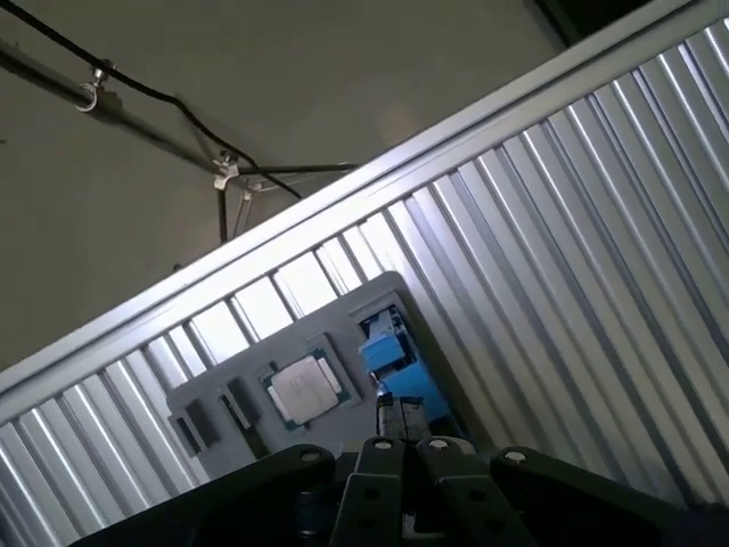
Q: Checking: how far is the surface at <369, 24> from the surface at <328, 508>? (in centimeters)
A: Best guess: 123.1 centimeters.
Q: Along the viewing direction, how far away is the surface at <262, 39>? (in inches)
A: 44.3 inches, roughly.
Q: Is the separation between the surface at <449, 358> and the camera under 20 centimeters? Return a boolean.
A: false
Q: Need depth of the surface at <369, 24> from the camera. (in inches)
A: Its depth is about 44.1 inches.
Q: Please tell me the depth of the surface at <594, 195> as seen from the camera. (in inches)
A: The camera is 13.5 inches from the surface at <594, 195>.
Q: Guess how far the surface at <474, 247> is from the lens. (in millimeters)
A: Looks like 345 millimeters.
